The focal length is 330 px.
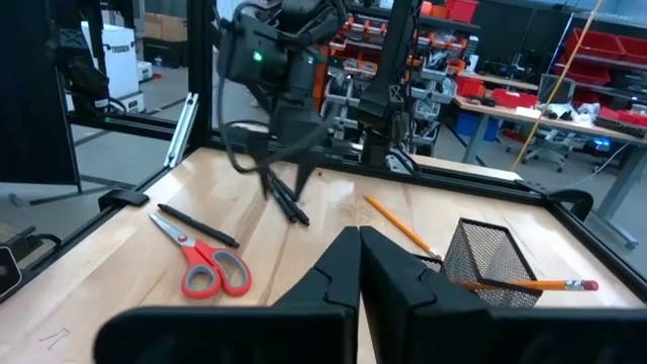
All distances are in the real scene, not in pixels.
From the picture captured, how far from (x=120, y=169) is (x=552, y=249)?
2339 millimetres

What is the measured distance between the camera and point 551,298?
416 millimetres

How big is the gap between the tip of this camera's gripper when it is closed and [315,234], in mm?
358

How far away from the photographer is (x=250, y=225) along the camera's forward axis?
1.491ft

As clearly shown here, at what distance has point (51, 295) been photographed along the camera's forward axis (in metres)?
0.307

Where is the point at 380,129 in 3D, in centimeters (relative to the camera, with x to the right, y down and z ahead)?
(10.8, -10.2, 62.9)

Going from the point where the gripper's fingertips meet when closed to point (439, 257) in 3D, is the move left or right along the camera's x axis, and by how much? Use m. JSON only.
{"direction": "right", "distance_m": 0.149}

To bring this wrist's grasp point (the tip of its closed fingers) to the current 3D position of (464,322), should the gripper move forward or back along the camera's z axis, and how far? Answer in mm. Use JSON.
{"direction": "back", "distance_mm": 71}

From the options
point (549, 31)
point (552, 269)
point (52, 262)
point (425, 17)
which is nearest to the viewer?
point (52, 262)

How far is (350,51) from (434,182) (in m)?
1.793

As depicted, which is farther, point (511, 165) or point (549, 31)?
point (549, 31)

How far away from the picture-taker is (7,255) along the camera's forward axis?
291mm

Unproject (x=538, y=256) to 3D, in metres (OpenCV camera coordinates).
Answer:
(0.330, 0.114, 0.499)

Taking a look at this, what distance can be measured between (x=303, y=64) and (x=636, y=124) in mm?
2614

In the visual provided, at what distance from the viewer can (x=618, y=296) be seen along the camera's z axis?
44.1 cm

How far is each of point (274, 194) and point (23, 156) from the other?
1.945 metres

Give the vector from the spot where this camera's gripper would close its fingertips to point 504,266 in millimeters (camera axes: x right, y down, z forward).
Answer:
(162, 62, 201)

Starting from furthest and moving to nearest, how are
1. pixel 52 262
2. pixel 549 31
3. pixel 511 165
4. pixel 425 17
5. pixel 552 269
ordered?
pixel 549 31, pixel 511 165, pixel 425 17, pixel 552 269, pixel 52 262

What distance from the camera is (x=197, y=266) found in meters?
0.354

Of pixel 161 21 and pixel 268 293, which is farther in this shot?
pixel 161 21

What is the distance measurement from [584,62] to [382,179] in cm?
425.5

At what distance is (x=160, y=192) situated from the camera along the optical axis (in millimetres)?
493

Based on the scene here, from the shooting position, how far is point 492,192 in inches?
25.92

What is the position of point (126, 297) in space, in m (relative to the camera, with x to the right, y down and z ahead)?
(-0.195, 0.113, 0.318)

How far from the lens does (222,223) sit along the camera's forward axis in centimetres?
45.0

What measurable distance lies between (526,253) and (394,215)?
20.8cm

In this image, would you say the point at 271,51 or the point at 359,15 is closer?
the point at 271,51
